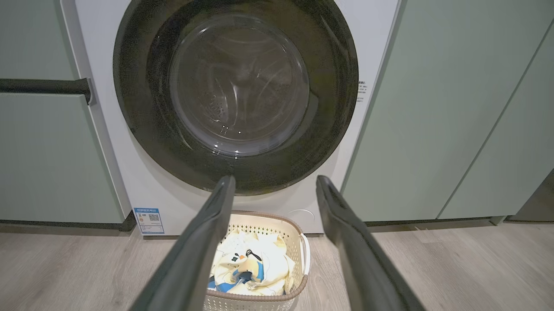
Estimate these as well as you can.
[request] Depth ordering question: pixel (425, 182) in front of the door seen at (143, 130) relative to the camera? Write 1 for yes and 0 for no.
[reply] 0
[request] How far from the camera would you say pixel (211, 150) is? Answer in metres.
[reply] 0.53
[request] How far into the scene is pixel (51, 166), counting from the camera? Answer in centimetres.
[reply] 50
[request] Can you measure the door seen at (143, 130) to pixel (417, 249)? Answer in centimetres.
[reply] 93
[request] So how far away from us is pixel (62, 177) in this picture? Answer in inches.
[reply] 20
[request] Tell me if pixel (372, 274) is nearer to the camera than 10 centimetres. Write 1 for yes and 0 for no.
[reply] 1
